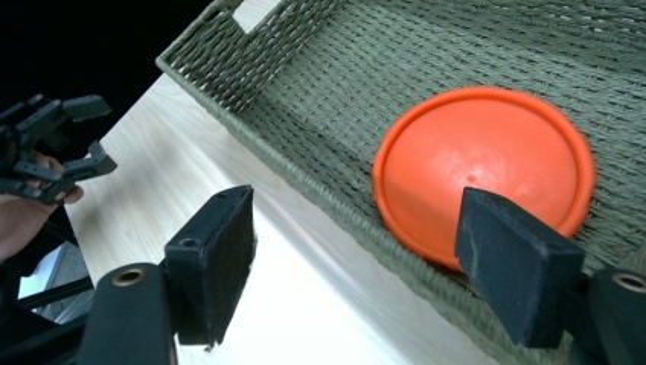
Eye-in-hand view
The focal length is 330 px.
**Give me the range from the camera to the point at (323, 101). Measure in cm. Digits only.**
36.6

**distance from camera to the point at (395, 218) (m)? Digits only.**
0.254

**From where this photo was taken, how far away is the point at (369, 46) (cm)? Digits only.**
37.3

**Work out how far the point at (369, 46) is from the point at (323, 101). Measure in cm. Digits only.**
8.2

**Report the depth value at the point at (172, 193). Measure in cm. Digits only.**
41.2

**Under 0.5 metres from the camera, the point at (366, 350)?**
Yes

